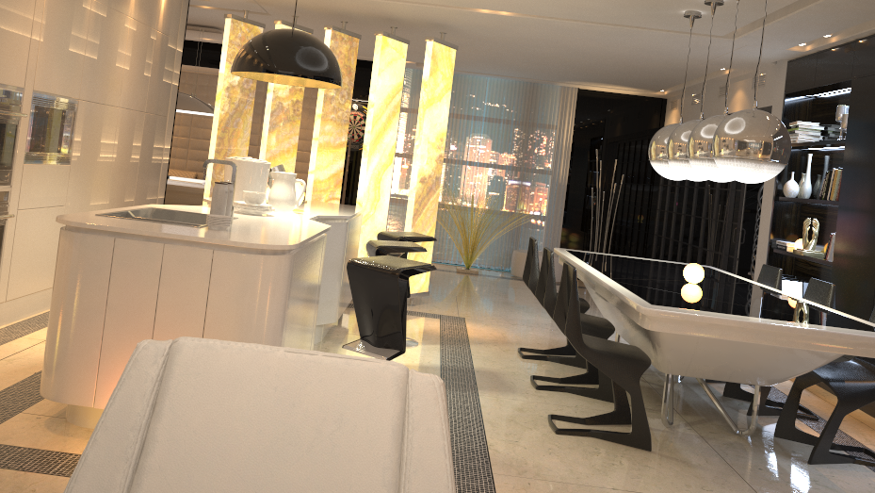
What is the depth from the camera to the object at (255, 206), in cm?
496.7
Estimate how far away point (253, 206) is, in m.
4.96
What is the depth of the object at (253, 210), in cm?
496.7
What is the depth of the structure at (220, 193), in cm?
413.6
